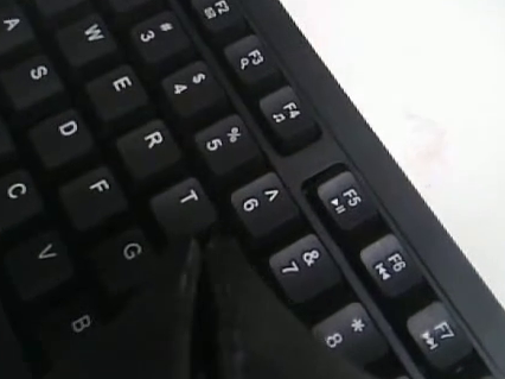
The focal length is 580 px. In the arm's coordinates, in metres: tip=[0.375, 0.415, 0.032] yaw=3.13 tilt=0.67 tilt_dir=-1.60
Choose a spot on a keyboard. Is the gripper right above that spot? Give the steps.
Keyboard: at (31, 119)
Going straight down, the gripper lands at: (195, 314)
Offset right in the image ~ -0.045 m
Offset up in the image ~ 0.051 m
Image right, in the arm's axes = (cos(yaw), sin(yaw)) = (cos(3.13), sin(3.13)) = (-1.000, 0.012)
Image up, in the arm's axes = (-sin(yaw), cos(yaw)) = (-0.012, -1.000)
Move = offset right * image right + offset up * image up = -0.045 * (-1.000, 0.012) + 0.051 * (-0.012, -1.000) = (0.044, -0.052) m
Target = tip + move = (0.375, 0.415) + (0.044, -0.052) = (0.419, 0.363) m
Distance to move = sqrt(0.044**2 + (-0.052)**2) = 0.068 m
Lined up (within 0.02 m)? 0.068 >= 0.02, so no
